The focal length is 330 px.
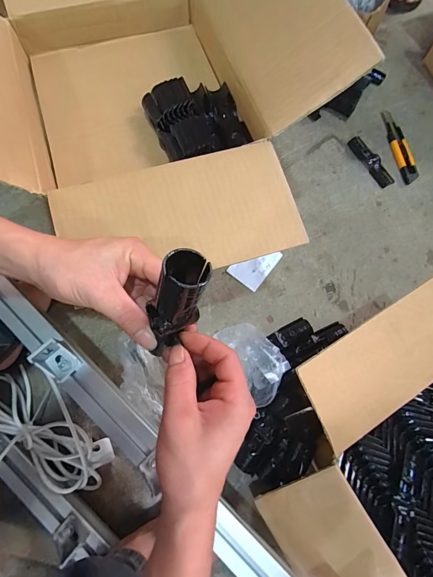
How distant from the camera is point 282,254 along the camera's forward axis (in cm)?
64.5

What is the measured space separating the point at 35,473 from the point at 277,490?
1.145 feet

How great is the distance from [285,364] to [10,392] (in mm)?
452

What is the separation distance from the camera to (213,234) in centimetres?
35.8

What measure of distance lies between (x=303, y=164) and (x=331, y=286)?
0.279 meters

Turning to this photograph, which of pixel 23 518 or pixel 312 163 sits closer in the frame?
pixel 23 518

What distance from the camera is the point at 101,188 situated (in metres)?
0.358

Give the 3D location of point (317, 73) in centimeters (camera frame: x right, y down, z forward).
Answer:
(11.6, -24.8, 37.8)

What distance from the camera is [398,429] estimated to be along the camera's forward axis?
0.489m

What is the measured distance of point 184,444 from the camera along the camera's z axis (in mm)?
229

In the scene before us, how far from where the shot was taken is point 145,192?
360 millimetres

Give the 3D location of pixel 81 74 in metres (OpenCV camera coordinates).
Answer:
(-0.210, -0.332, 0.507)

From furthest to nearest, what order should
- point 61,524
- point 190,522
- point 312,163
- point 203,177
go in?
point 312,163, point 61,524, point 203,177, point 190,522

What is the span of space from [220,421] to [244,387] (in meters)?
0.032

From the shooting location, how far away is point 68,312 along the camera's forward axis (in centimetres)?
59.3

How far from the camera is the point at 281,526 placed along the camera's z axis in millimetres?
444

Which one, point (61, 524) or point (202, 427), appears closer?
point (202, 427)

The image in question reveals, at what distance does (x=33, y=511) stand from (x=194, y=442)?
0.397 metres

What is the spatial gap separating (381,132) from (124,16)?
56.5 centimetres

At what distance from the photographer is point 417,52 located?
2.719 ft

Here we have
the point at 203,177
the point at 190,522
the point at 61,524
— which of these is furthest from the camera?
the point at 61,524

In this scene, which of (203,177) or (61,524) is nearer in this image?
(203,177)

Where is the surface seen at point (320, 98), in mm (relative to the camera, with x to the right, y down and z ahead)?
(119, -219, 376)
